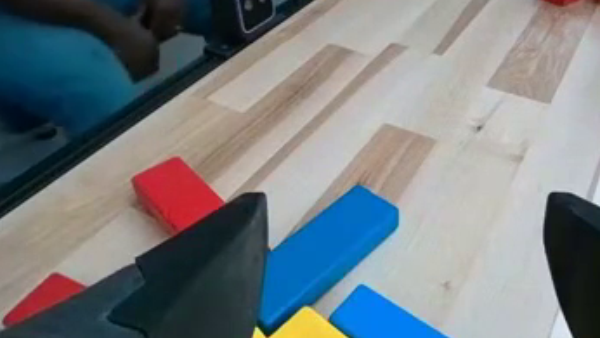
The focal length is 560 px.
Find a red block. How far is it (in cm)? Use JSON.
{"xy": [179, 198], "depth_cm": 29.2}
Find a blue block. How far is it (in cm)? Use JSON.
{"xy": [321, 252], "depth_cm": 26.5}
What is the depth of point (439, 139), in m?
0.35
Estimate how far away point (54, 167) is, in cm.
33.2
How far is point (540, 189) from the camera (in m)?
0.32
